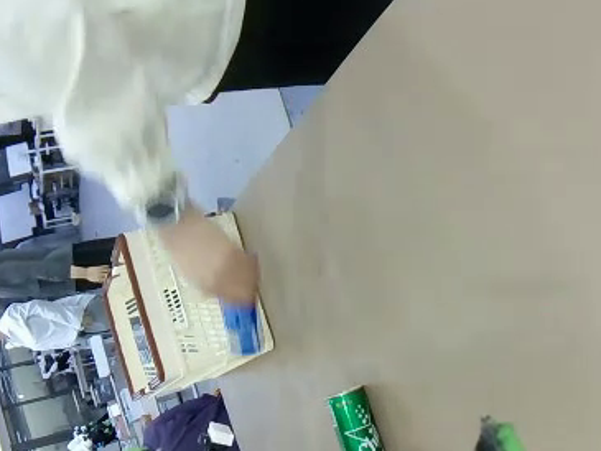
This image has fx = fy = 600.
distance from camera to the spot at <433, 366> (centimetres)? About 61.8 centimetres
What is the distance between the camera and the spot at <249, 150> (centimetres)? About 328.9 centimetres
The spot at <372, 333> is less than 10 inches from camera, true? No
